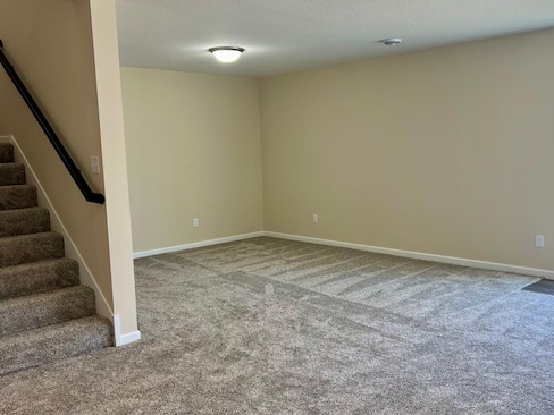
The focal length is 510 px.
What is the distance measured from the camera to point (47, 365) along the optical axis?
334 cm

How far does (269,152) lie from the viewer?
7.75 meters

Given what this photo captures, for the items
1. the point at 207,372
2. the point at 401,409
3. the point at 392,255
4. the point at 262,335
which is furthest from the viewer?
the point at 392,255

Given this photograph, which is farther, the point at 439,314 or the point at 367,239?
the point at 367,239

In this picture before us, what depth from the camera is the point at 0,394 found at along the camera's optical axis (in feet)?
9.72

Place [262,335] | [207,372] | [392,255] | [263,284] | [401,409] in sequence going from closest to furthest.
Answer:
1. [401,409]
2. [207,372]
3. [262,335]
4. [263,284]
5. [392,255]

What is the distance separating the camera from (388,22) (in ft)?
14.1

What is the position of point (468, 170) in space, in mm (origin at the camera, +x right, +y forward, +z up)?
(2058, 5454, 396)

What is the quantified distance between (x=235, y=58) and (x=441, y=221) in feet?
9.45

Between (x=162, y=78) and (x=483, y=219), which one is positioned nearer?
(x=483, y=219)

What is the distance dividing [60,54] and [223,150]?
362 centimetres

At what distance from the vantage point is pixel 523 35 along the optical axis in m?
4.90

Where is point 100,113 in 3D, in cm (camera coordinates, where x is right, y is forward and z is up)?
(-116, 348, 62)

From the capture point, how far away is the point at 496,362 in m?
3.11

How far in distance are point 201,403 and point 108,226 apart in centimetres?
143

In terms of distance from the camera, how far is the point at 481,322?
379 centimetres

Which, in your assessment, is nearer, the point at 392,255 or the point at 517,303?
the point at 517,303

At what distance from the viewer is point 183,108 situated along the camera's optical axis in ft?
22.8

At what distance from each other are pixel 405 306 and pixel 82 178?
2707 mm

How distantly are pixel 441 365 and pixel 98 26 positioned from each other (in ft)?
10.1

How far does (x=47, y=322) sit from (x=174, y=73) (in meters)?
4.10

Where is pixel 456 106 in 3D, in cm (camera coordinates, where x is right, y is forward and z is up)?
(193, 548, 109)

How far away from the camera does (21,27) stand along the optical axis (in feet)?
14.6
